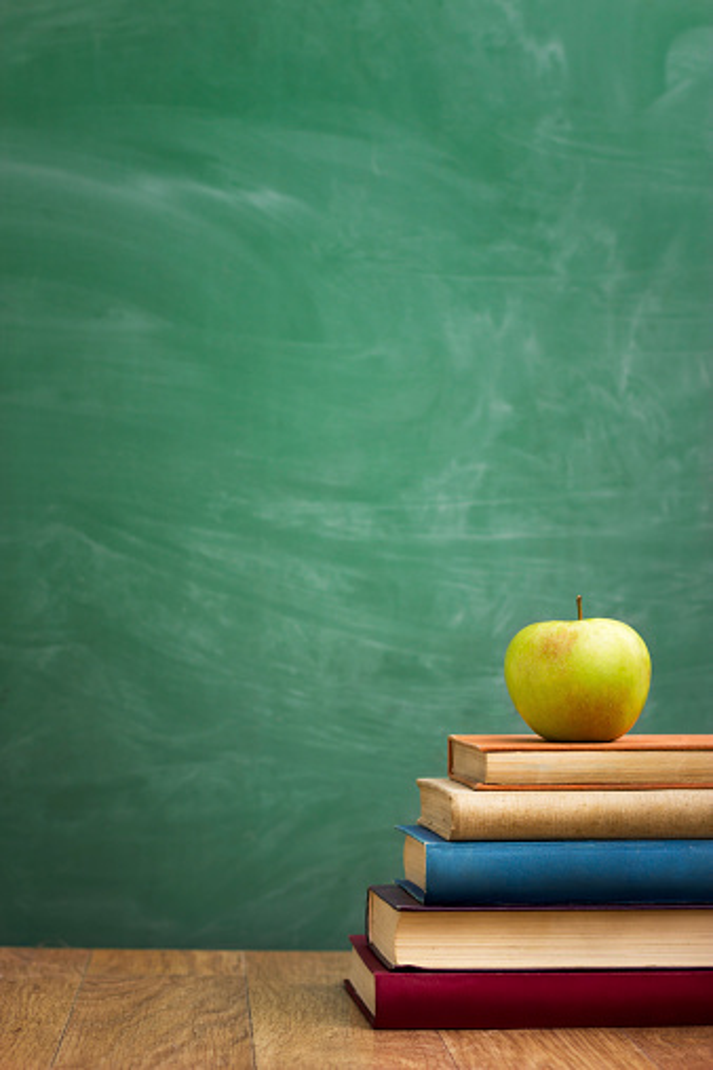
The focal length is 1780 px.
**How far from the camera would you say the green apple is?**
942 millimetres

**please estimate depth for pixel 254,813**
1150 millimetres

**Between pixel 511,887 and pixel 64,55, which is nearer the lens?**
pixel 511,887

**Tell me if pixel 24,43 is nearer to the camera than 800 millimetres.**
no

